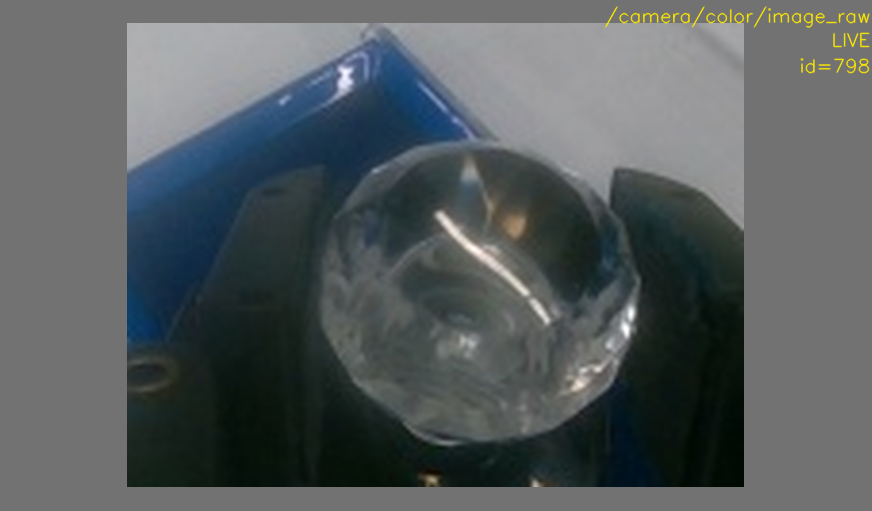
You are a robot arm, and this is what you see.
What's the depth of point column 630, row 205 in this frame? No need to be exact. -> About 10 centimetres
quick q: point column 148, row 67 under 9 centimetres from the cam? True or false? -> False
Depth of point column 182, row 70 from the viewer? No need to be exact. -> About 20 centimetres
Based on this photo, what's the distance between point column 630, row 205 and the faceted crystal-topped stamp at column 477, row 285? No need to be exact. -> About 2 centimetres
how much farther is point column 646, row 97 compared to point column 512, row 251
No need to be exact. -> About 11 centimetres
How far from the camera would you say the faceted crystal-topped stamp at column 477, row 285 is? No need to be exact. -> About 9 centimetres
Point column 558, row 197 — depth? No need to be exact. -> About 9 centimetres
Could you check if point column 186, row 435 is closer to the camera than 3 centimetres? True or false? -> False
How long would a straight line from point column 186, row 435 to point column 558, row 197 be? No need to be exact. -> About 5 centimetres
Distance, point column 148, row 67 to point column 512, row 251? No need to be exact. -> About 14 centimetres
